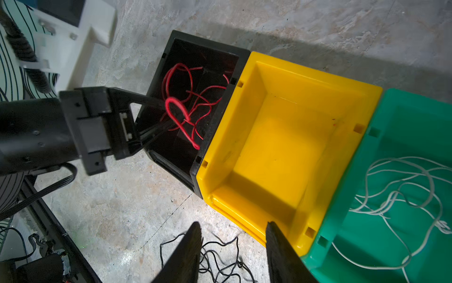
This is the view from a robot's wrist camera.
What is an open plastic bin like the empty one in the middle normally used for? It is normally used for storing or sorting items.
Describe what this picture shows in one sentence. A black robot arm reaches over a black bin holding red cable, beside an empty yellow bin and a green bin holding white cable, with a loose black cable lying on the grey surface.
Which way is the yellow bin at (x=269, y=151) from the gripper, left or right? right
where's the green bin at (x=403, y=117) from the tool tip, lateral vertical and depth 6 inches to the right, 2 inches up and 2 inches forward
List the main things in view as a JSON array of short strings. ["black bin", "yellow bin", "green bin", "red cable", "white cable", "black cable", "robot arm", "gripper fingers"]
